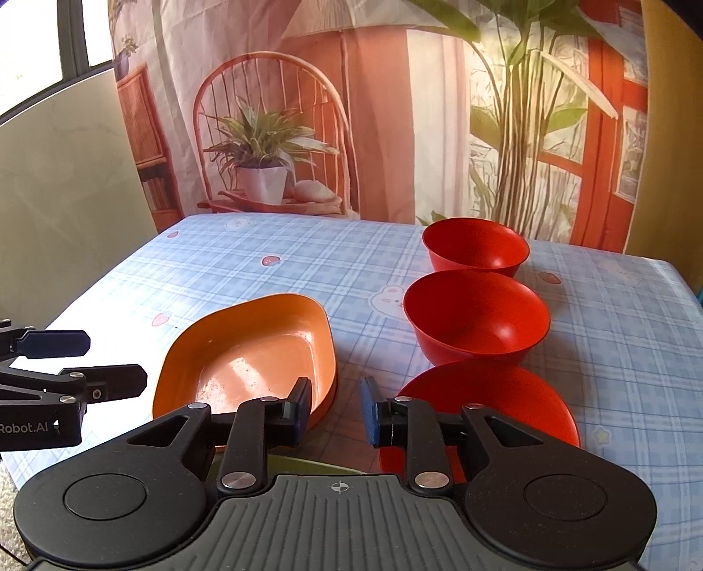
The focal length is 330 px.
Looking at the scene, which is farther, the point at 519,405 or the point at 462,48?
the point at 462,48

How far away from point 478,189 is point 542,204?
11.4cm

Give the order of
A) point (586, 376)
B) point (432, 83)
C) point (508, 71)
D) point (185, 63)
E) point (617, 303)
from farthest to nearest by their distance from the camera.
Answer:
point (185, 63) > point (432, 83) > point (508, 71) > point (617, 303) > point (586, 376)

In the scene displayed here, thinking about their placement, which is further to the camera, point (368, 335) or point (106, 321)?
point (106, 321)

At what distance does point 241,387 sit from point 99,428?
0.159 m

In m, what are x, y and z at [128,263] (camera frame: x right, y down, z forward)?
(-0.383, -0.079, 0.511)

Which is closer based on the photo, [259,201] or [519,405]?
[519,405]

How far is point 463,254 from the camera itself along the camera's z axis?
1.234 feet

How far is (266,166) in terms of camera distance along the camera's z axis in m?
0.650

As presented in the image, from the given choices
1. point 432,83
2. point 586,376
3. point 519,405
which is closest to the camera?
point 519,405

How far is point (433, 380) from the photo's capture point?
0.202 m

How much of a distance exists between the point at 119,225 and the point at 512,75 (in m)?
1.274

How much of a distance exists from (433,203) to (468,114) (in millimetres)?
178

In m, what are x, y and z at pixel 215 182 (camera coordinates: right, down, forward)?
(-0.309, -0.316, 0.753)

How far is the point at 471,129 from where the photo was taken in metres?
0.439

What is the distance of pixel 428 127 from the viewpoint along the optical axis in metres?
0.471

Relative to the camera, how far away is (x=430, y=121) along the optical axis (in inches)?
18.19

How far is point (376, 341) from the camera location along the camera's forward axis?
0.987 ft

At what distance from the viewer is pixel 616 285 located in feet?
1.028

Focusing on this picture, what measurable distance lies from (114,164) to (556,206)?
51.14 inches

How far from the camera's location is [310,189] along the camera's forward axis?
2.120 feet

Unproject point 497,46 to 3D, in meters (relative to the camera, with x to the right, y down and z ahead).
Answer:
(0.236, -0.385, 0.328)

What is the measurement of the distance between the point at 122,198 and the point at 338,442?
1.207 metres
